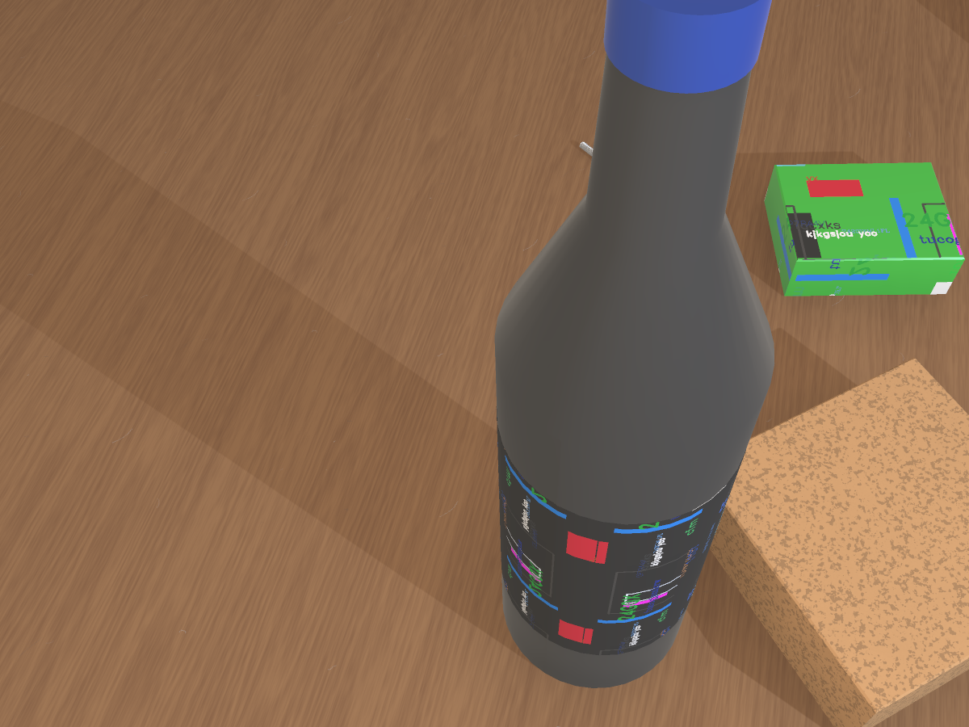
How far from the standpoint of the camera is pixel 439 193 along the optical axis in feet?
1.860

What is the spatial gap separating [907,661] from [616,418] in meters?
0.195

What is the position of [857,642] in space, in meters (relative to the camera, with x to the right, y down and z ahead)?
(0.137, 0.103, 0.373)

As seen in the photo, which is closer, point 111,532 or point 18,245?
point 111,532

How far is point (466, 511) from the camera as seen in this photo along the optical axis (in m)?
0.454

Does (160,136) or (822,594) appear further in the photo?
(160,136)

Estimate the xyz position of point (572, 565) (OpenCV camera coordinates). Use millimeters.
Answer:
(27, 63, 315)

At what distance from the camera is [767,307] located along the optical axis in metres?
0.515

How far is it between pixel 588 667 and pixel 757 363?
6.96 inches

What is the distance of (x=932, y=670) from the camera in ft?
1.201

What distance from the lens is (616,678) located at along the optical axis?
0.399m

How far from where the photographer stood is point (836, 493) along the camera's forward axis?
1.337 ft

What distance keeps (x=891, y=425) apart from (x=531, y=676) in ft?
0.602

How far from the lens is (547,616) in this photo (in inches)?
14.18

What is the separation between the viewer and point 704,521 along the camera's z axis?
0.301 metres

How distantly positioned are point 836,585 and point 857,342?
0.158m

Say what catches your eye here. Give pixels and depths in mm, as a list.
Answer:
- box (862, 229): 505 mm
